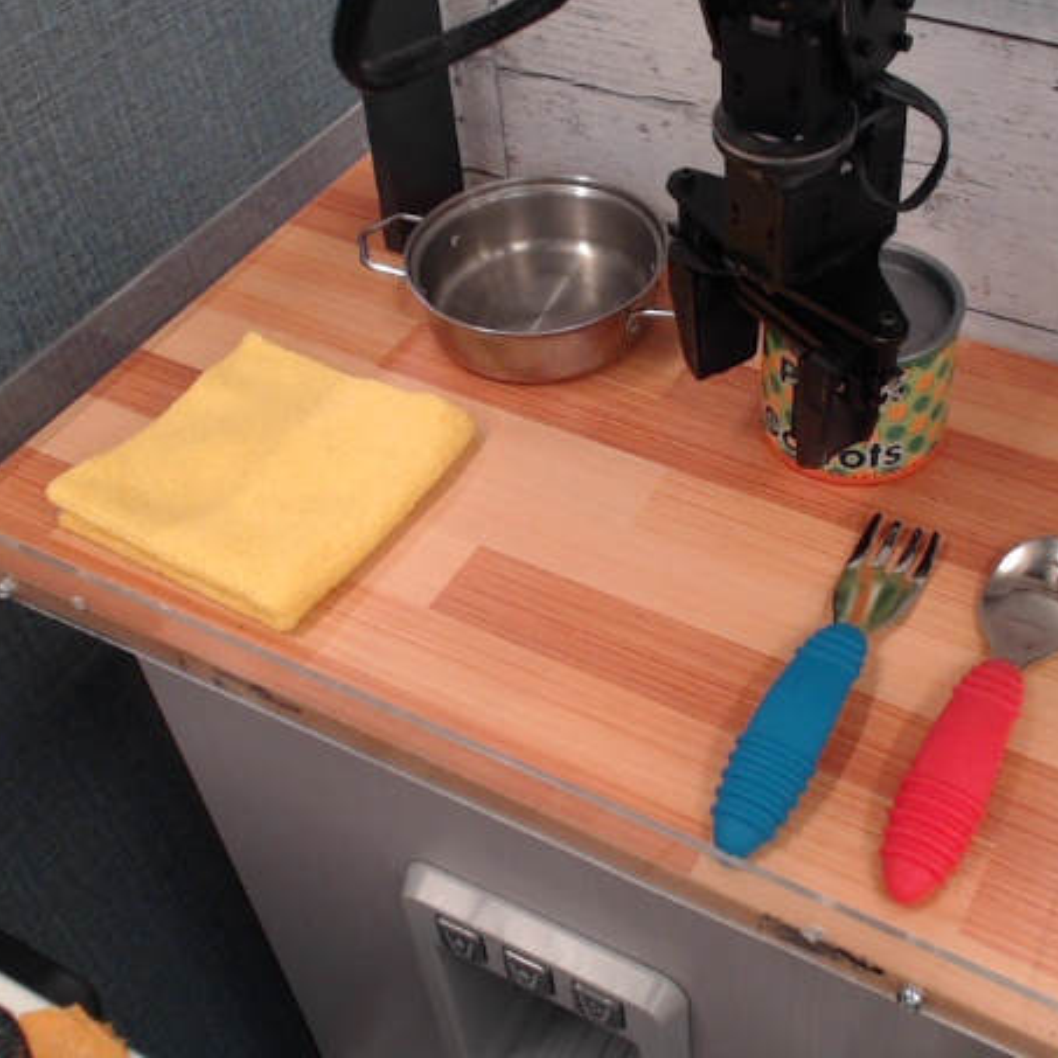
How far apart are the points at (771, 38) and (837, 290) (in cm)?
7.7
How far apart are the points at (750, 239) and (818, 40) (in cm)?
7.0
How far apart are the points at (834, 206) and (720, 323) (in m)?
0.077
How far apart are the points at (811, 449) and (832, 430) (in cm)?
1.5
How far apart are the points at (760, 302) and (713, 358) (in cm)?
4.4
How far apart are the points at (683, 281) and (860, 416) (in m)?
0.071
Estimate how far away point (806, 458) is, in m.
0.444
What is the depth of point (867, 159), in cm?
39.9
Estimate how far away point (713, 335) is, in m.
0.470
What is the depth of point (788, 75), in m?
0.365
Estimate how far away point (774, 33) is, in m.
0.359
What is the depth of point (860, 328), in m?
0.396
